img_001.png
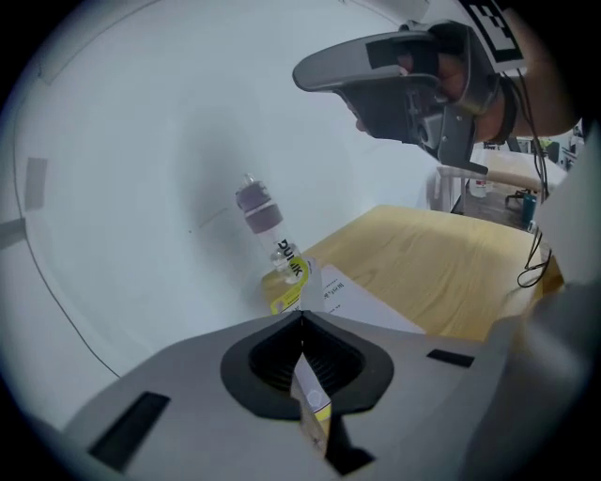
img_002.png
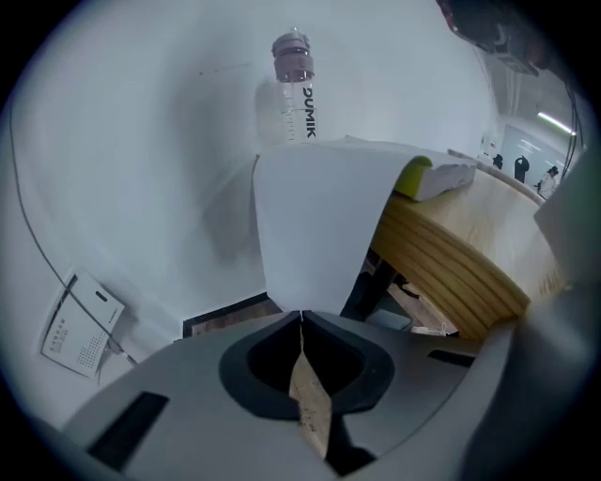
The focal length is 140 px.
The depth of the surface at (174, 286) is 18.5 inches.
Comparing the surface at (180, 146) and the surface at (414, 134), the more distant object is the surface at (414, 134).
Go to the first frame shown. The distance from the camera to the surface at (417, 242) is 12.6 inches.
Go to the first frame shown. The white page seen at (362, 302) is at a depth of 9.8 inches.
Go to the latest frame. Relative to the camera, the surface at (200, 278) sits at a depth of 20.0 inches.
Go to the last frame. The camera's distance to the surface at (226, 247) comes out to 19.0 inches.
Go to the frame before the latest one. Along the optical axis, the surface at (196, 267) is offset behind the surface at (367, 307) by 6.1 inches.
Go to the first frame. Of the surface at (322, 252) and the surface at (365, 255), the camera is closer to the surface at (365, 255).
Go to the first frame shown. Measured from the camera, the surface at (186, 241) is 14.3 inches away.
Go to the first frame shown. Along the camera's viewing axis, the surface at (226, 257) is 16.5 inches out.
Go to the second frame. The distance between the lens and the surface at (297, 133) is 10.7 inches.
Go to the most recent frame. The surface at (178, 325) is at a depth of 22.3 inches.
